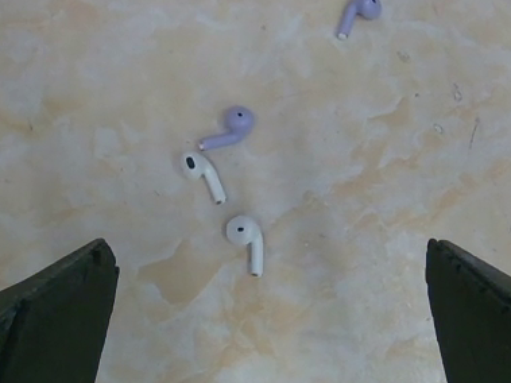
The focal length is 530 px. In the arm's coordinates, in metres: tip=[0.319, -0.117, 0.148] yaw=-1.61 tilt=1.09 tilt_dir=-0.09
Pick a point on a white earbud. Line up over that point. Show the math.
White earbud: pixel (242, 229)
Going straight down, the gripper lands at: (249, 276)
Offset right in the picture ≈ -0.005 m
Offset up in the picture ≈ 0.024 m
Picture right, in the arm's axes = (cos(yaw), sin(yaw)) = (cos(-1.61), sin(-1.61)) = (-0.039, -0.999)
Picture up, in the arm's axes = (-sin(yaw), cos(yaw)) = (0.999, -0.039)
Move = offset right * picture right + offset up * picture up = -0.005 * (-0.039, -0.999) + 0.024 * (0.999, -0.039) = (0.024, 0.004) m
Goal = tip + move = (0.319, -0.117) + (0.024, 0.004) = (0.343, -0.113) m
Length of the move = sqrt(0.024^2 + 0.004^2) = 0.024 m
Lined up already (within 0.02 m)? 0.024 >= 0.02, so no
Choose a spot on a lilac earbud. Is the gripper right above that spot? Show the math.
Lilac earbud: pixel (364, 4)
Going straight down, the gripper lands at: (249, 276)
Offset right in the picture ≈ 0.063 m
Offset up in the picture ≈ 0.152 m
Picture right, in the arm's axes = (cos(yaw), sin(yaw)) = (cos(-1.61), sin(-1.61)) = (-0.039, -0.999)
Picture up, in the arm's axes = (-sin(yaw), cos(yaw)) = (0.999, -0.039)
Move = offset right * picture right + offset up * picture up = 0.063 * (-0.039, -0.999) + 0.152 * (0.999, -0.039) = (0.149, -0.069) m
Goal = tip + move = (0.319, -0.117) + (0.149, -0.069) = (0.468, -0.186) m
Length of the move = sqrt(0.149^2 + (-0.069)^2) = 0.164 m
Lined up (within 0.02 m)? 0.164 >= 0.02, so no
